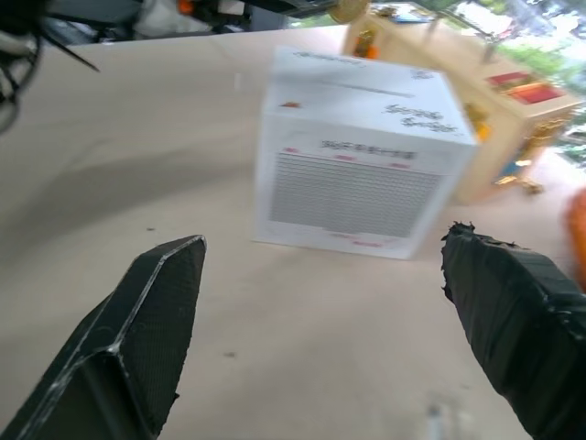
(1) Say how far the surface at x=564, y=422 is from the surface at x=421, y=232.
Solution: 0.277 m.
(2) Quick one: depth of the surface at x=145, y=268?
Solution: 0.073 m.
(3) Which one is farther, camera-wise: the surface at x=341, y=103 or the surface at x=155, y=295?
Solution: The surface at x=341, y=103.
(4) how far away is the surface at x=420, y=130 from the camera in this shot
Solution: 0.265 m.
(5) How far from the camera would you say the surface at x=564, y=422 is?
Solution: 0.061 m.
